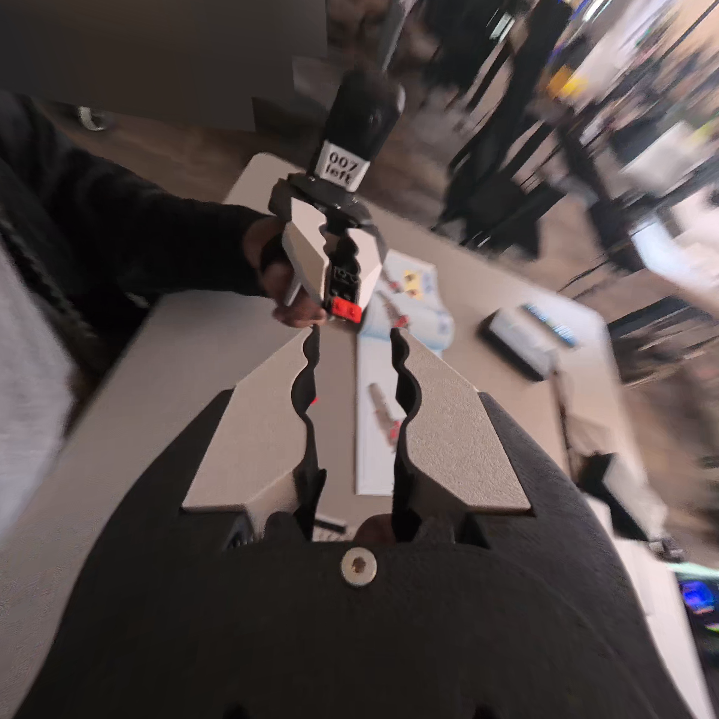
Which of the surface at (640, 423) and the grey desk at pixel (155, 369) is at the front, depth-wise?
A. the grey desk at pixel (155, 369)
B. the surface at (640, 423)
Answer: A.
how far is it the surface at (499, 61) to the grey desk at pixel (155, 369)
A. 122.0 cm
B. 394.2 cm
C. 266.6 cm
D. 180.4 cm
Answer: B.
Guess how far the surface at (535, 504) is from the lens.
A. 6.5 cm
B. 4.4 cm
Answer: A.
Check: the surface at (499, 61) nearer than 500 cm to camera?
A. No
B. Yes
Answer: B.
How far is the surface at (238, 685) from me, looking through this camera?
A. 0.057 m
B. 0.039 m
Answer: B.
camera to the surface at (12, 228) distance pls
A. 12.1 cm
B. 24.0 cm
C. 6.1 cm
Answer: B.
